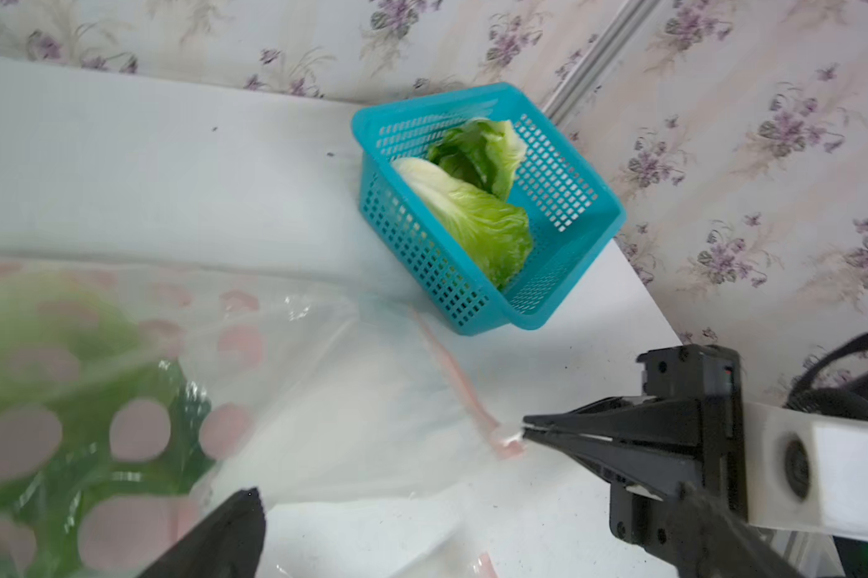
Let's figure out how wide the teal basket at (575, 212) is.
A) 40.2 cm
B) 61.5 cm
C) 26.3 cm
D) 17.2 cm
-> C
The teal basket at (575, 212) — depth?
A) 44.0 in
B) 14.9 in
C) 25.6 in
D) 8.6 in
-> C
